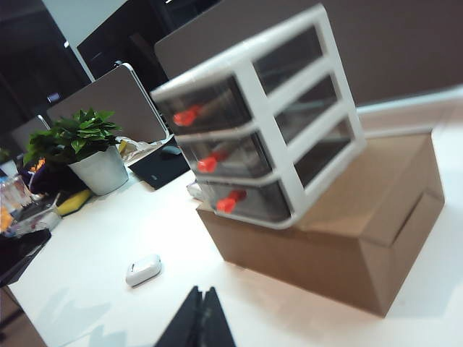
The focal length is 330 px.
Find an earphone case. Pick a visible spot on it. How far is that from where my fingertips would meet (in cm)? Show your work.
Where the fingertips would meet: at (204, 300), depth ≈ 9.6 cm
Earphone case: at (143, 270), depth ≈ 51.0 cm
Forward = object depth − fingertip depth = 51.0 − 9.6 = 41.4 cm
Right of the fingertips ≈ -13.3 cm
Down from the fingertips ≈ 11.4 cm
Straight-line distance = √(forward² + right² + down²) = √(41.4² + (-13.3)² + 11.4²) = 45.0 cm
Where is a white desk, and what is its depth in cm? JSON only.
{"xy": [109, 231], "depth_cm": 76.4}
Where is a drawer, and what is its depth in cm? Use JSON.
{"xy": [268, 119], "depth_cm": 28.8}
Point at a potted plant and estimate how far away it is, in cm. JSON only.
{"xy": [83, 148], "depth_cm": 96.4}
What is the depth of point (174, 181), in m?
0.886
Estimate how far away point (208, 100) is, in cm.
29.8
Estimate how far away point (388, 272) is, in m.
0.304
